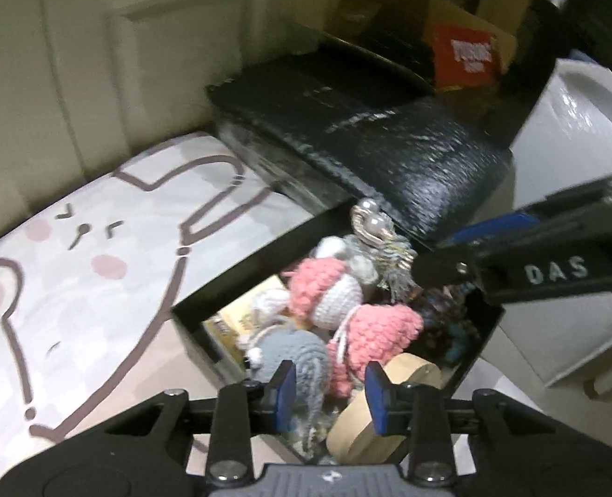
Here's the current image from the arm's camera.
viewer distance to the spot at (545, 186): 39 cm.
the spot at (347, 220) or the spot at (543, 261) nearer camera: The spot at (543, 261).
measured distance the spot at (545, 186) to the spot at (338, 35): 43 cm.
